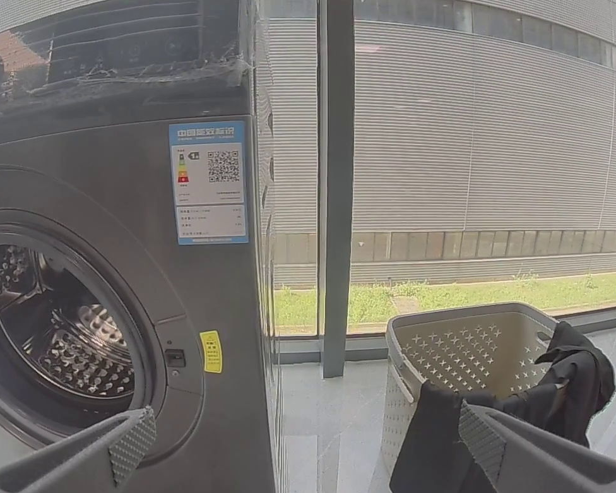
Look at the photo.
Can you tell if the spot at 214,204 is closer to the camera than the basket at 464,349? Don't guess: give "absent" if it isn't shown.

Yes.

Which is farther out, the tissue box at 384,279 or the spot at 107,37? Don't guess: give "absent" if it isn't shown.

absent

